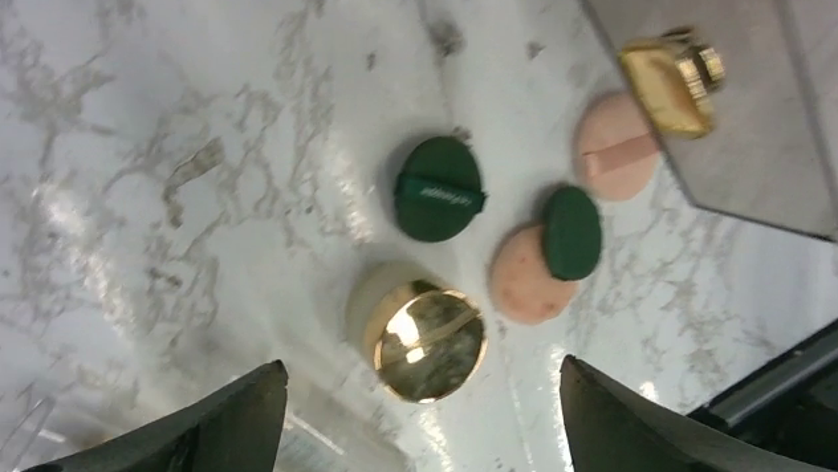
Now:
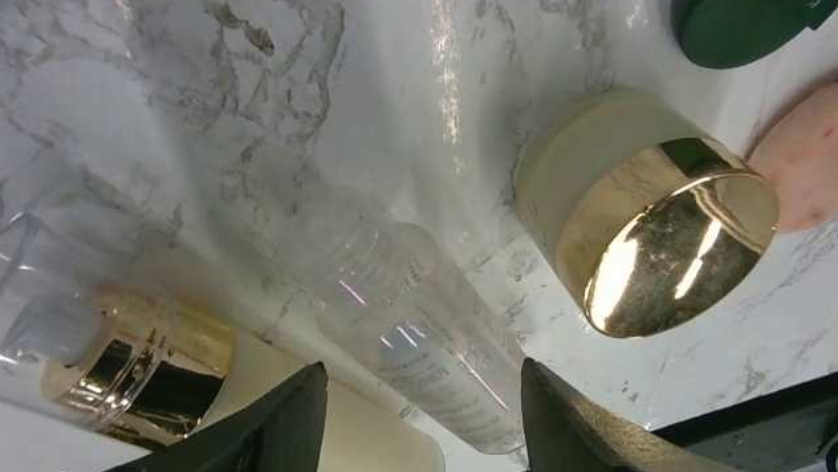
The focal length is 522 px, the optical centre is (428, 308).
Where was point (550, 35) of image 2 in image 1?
[333, 246]
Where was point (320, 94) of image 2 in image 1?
[211, 301]
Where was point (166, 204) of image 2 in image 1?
[128, 380]
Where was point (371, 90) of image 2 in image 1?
[240, 293]
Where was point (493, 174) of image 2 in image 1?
[328, 325]
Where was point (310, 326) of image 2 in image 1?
hidden
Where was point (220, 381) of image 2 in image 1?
out of view
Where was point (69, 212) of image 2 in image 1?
[69, 395]
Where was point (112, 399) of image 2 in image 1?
out of view
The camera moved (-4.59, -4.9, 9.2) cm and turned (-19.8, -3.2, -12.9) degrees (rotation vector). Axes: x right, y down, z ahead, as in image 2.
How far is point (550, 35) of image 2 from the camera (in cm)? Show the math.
Match in image 1: (333, 246)
Lens distortion: small
Corrected for the turn = (333, 246) rotated by (19.8, 3.2, 12.9) degrees = (393, 30)
Parallax in x = 393 − 550 = -157 px
Pixels from centre = 393 − 428 = -35 px
Depth = (focal length × move right − pixels from centre × move ahead) ÷ parallax = (522 × (-4.59) − (-35) × 9.2) ÷ (-157) = (-2395.98 − (-322)) ÷ (-157) = -2073.98 ÷ (-157) = 13.2 cm
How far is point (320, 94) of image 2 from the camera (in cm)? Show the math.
Match in image 1: (211, 301)
Lens distortion: small
Corrected for the turn = (211, 301) rotated by (19.8, 3.2, 12.9) degrees = (257, 66)
Parallax in x = 257 − 320 = -63 px
Pixels from centre = 257 − 428 = -171 px
Depth = (focal length × move right − pixels from centre × move ahead) ÷ parallax = (522 × (-4.59) − (-171) × 9.2) ÷ (-63) = (-2395.98 − (-1573.2)) ÷ (-63) = -822.78 ÷ (-63) = 13.1 cm
